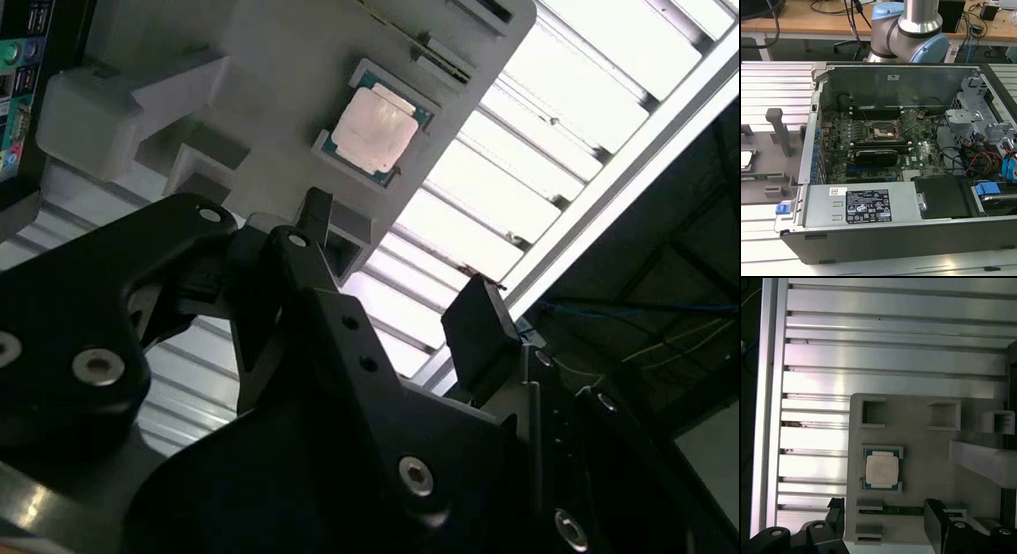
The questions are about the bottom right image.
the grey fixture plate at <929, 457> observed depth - 31.8 cm
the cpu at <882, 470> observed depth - 30.0 cm
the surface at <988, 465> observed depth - 20.7 cm
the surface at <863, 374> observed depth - 32.3 cm
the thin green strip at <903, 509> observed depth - 30.6 cm
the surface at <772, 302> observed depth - 31.9 cm
